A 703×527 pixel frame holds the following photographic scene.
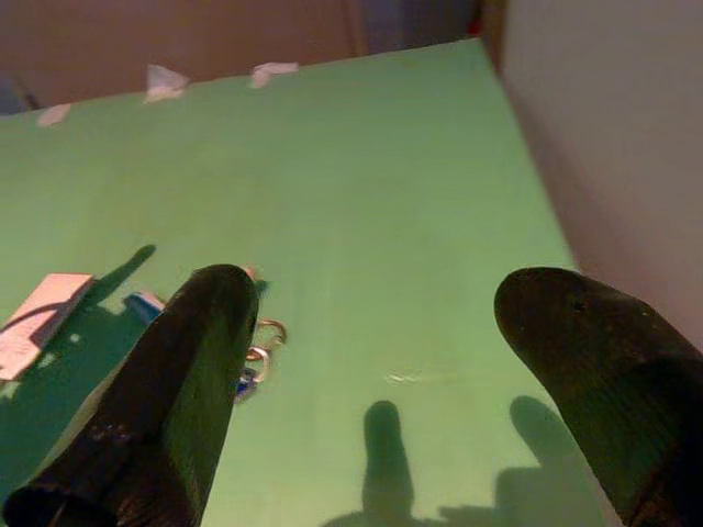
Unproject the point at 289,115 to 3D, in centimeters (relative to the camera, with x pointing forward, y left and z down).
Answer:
(44.9, 6.3, -14.9)

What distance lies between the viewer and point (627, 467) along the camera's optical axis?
6.7cm

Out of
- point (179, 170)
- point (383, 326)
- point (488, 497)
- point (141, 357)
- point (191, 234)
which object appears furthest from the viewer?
point (179, 170)

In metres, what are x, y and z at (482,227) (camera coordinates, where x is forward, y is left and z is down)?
(0.291, -0.086, -0.023)

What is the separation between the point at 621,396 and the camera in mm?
66

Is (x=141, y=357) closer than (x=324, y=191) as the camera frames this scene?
Yes

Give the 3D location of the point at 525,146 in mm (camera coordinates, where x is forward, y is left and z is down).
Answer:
(344, -136, -90)

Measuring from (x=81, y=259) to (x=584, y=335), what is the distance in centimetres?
37.5

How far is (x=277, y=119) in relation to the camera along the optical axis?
0.449 metres

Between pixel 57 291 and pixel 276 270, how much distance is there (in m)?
0.157

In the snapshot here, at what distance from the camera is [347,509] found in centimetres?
19.2

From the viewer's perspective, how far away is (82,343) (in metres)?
0.289

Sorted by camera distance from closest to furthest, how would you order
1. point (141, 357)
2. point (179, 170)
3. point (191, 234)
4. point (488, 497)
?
point (141, 357)
point (488, 497)
point (191, 234)
point (179, 170)

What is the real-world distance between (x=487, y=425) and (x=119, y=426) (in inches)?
7.16

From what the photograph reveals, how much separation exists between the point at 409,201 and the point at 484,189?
5.5 centimetres

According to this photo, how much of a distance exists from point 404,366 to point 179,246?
0.659 feet

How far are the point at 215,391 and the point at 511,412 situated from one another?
0.554 feet

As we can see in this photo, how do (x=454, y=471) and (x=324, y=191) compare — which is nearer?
(x=454, y=471)

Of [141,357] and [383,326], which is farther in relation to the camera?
[383,326]

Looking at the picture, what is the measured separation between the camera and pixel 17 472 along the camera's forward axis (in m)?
0.236

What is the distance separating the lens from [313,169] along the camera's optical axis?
37.2cm

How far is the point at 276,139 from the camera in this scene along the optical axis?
16.50 inches

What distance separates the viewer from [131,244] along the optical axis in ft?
1.149
